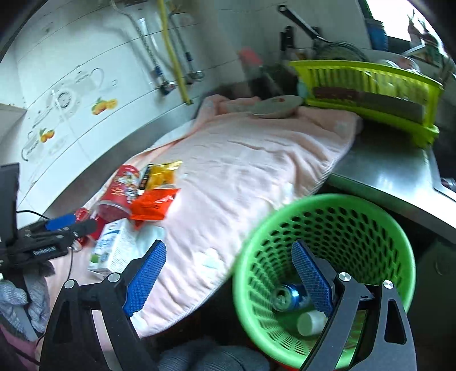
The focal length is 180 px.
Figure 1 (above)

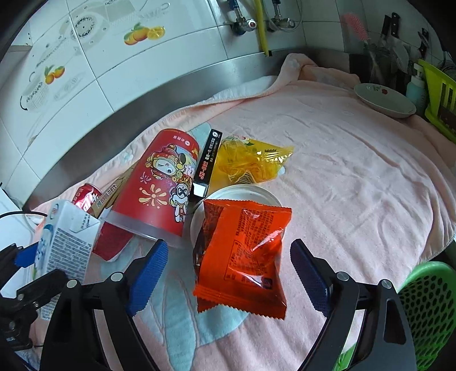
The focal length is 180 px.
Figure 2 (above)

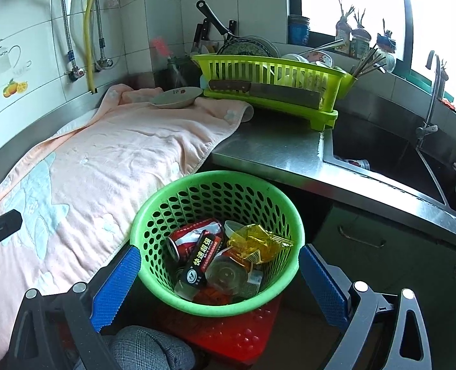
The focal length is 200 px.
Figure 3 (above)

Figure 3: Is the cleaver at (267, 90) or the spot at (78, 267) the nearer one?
The spot at (78, 267).
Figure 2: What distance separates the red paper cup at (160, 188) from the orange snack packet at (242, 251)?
8.6 cm.
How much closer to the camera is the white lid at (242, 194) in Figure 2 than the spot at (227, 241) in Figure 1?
3.9 cm.
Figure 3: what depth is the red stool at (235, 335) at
35.0 cm.
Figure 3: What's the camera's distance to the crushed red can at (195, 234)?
36.1 cm.
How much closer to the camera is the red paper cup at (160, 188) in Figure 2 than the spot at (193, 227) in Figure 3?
23.2 cm.
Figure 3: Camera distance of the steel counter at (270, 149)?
40.0 cm.
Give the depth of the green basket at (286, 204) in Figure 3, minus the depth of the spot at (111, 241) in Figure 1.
8.9 cm.
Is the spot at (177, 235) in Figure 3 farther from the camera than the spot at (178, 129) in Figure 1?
No.
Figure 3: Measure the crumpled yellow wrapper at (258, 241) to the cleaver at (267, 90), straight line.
37.1 cm.
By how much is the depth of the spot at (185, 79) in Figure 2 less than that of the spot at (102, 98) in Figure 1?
7.8 cm.
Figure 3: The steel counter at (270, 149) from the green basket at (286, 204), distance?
13.0 cm.
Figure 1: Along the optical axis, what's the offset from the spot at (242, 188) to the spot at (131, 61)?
13.8 cm.
